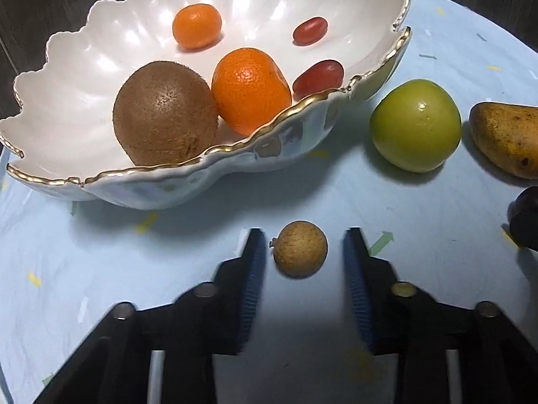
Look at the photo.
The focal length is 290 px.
Input: To drag the small tan longan across to the white scalloped bowl at <74, 107>, does it go up or down in the image? Format: JSON
Output: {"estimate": "up"}
Input: Which way, closer to the camera or farther from it, must the white scalloped bowl at <74, 107> be carried to arrive at the kiwi? Format: JSON
Output: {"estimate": "closer"}
Input: Is the small tan longan a place that the white scalloped bowl at <74, 107> reaches by moving closer to the camera or farther from the camera? Format: JSON
Output: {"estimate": "closer"}
